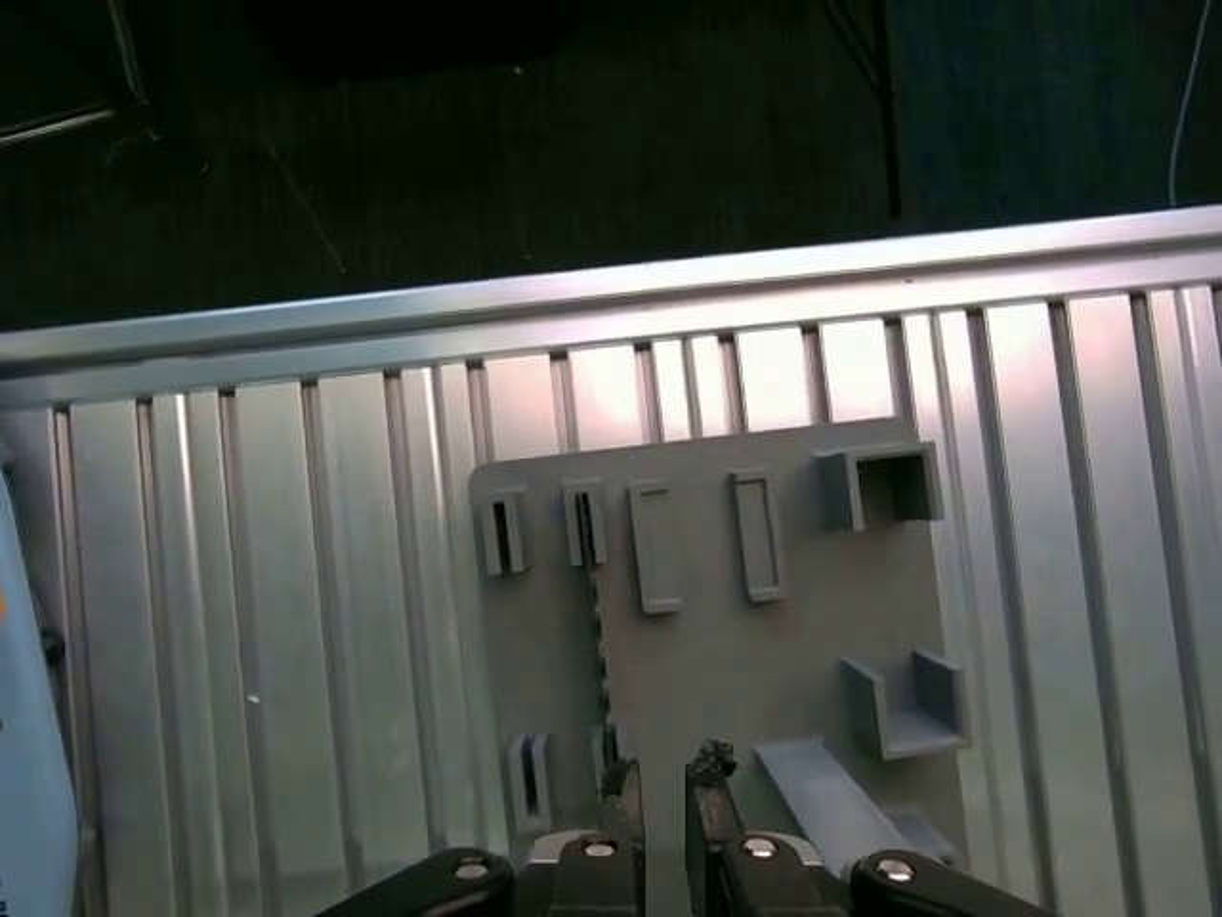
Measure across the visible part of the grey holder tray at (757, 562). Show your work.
Real size ≈ 20.4 cm
Opposite edges: (496, 697), (942, 645)
Size in pixels = sqrt((942 - 496)^2 + (697 - 645)^2) = 449 px
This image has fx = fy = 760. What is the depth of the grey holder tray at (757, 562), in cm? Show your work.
Depth = focal length * real size / size in pixels = 760 * 20.4 / 449 = 34.5 cm
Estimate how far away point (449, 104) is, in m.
1.191
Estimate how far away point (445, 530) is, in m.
0.353
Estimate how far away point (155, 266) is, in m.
1.181
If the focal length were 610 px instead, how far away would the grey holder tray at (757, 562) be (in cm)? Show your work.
Depth = focal length * real size / size in pixels = 610 * 20.4 / 449 = 27.7 cm
